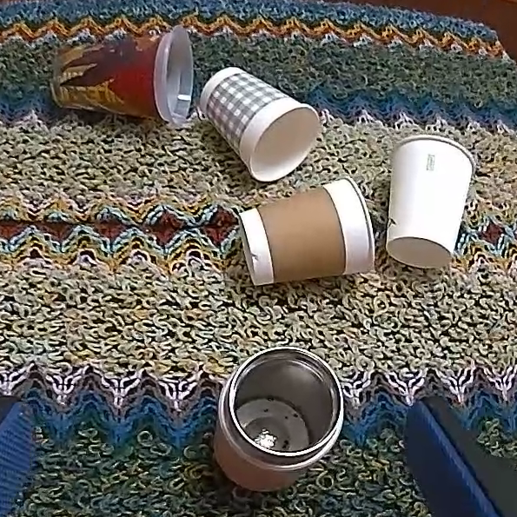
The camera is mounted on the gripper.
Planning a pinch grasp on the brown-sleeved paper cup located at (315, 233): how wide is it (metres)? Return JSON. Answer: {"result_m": 0.060}
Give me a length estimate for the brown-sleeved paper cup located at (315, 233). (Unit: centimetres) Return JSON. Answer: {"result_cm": 8.9}
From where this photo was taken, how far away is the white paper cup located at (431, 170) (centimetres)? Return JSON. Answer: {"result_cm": 37.9}
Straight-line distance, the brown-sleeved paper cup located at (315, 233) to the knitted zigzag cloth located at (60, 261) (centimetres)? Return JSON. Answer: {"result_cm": 19.5}
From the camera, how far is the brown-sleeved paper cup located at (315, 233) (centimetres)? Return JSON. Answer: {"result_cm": 35.4}
